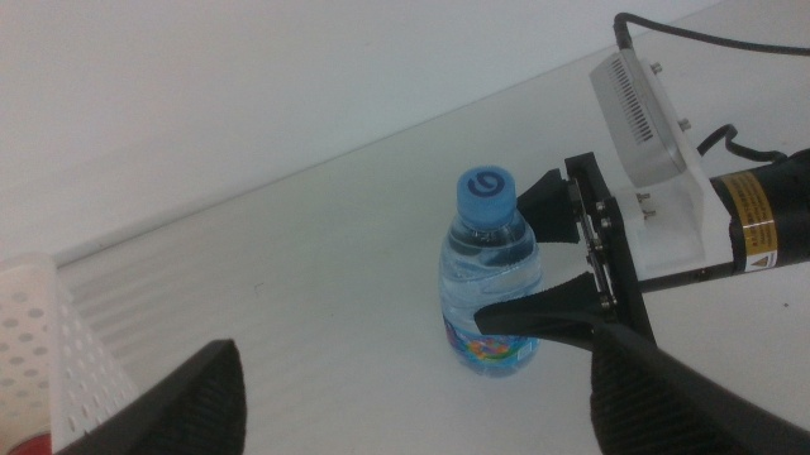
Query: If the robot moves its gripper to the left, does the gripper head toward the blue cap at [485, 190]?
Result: no
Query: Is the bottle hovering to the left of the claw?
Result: no
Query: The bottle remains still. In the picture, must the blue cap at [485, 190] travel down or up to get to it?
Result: down
